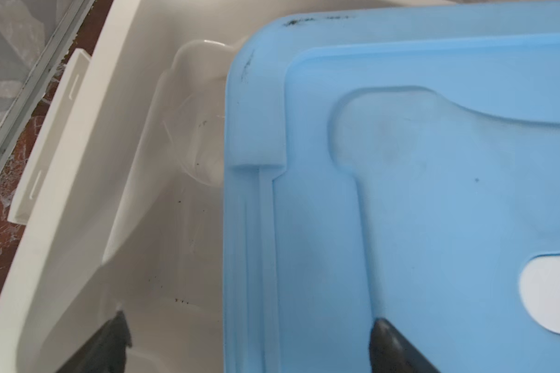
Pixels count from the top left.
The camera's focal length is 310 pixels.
So is the blue lid at (x=444, y=143) left of the fingers, or right of them?
=> Right
Please estimate how far the blue lid at (x=444, y=143) lies ahead of the gripper tips along its pointing axis. Give it in centimeters.
=> 7 cm
